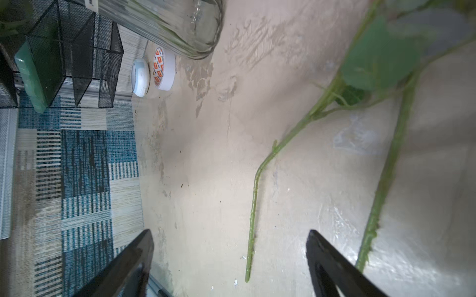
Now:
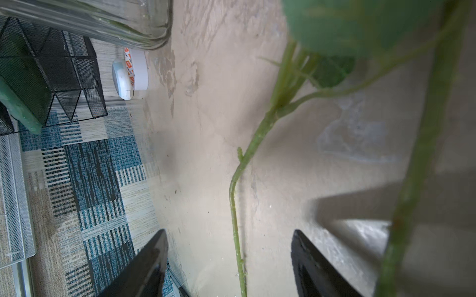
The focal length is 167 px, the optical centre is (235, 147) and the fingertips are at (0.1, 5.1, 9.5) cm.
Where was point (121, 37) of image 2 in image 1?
[171, 43]
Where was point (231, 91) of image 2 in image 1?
[268, 102]
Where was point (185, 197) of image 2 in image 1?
[193, 190]
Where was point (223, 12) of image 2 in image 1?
[271, 47]
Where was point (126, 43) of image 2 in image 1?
[172, 49]
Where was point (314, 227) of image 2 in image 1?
[323, 202]
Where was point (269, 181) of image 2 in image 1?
[290, 169]
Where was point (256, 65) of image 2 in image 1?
[293, 87]
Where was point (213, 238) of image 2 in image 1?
[220, 227]
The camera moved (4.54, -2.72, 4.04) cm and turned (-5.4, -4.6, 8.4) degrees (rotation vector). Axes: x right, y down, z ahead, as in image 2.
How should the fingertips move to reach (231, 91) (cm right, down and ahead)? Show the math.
Same point in image 1: (268, 102)
Lens distortion: small
Corrected for the turn = (268, 102) rotated by (5.4, 4.6, -8.4) degrees = (275, 78)
Disparity in x = 275 - 231 = 44 px
Pixels from centre = 275 - 235 = 40 px
Depth = (focal length * move right - pixels from centre * move ahead) / disparity = (167 * 4.54 - 40 * 4.04) / 44 = (758.18 - 161.6) / 44 = 596.58 / 44 = 13.6 cm
Right of the camera ~ -0.3 cm
Down from the camera ~ -4.2 cm
From the fingertips = (right, down, depth) - fingertips = (-0.3, -4.2, 13.6) - (0.1, 5.1, 9.5) = (-0.4, -9.3, 4.1) cm
If I closed now, would that point be between the fingertips? no
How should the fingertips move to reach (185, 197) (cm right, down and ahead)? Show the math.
Same point in image 1: (193, 190)
Lens distortion: small
Corrected for the turn = (193, 190) rotated by (5.4, 4.6, -8.4) degrees = (213, 178)
Disparity in x = 213 - 185 = 28 px
Pixels from centre = 213 - 235 = -22 px
Depth = (focal length * move right - pixels from centre * move ahead) / disparity = (167 * 4.54 - (-22) * 4.04) / 28 = (758.18 - (-88.88)) / 28 = 847.06 / 28 = 30.3 cm
Right of the camera ~ -9.0 cm
Down from the camera ~ 8.5 cm
From the fingertips = (right, down, depth) - fingertips = (-9.0, 8.5, 30.3) - (0.1, 5.1, 9.5) = (-9.1, 3.4, 20.8) cm
If I closed now, would that point be between the fingertips? no
